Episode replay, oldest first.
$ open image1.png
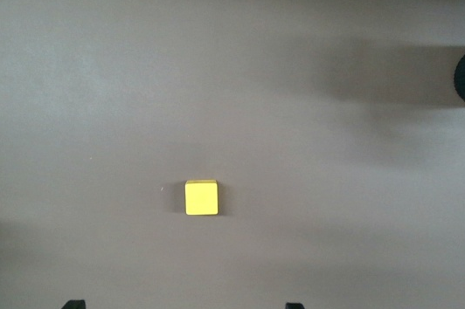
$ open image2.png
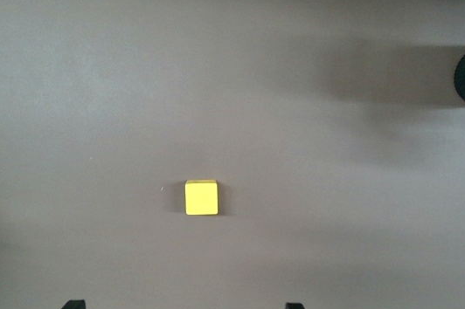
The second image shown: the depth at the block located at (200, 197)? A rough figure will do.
It's 0.53 m away.
